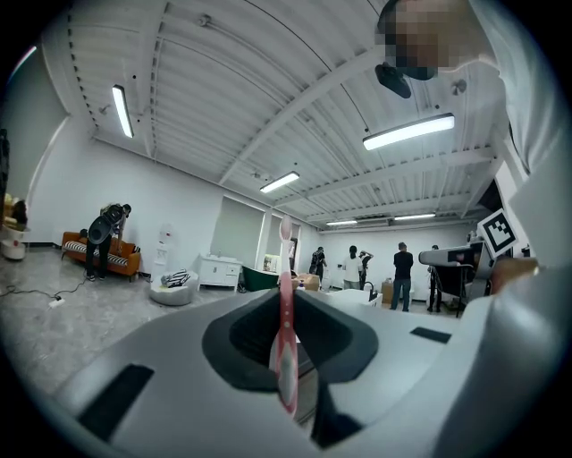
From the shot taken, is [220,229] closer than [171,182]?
No

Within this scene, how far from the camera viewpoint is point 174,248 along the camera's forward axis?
259.2 centimetres

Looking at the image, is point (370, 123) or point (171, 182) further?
point (171, 182)

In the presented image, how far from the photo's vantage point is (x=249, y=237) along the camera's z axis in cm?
412.4

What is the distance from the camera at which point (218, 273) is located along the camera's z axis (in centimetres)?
289.5

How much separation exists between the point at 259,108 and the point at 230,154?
1222 millimetres

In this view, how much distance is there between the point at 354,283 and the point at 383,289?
64.73 inches

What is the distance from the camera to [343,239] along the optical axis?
17.528 ft

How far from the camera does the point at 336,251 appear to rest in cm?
543.1

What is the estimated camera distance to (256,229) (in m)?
4.305

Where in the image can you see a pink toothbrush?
(286,332)

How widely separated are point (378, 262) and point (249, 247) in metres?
4.479

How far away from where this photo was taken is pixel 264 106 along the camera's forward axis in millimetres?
1387

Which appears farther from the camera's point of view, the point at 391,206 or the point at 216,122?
the point at 391,206

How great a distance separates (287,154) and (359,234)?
424.1 centimetres

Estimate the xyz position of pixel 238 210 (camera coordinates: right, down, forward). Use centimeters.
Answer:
(-144.1, -45.6, 389.4)

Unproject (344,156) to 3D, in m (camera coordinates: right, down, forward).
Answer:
(1.007, -1.205, 2.065)

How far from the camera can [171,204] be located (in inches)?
101.08
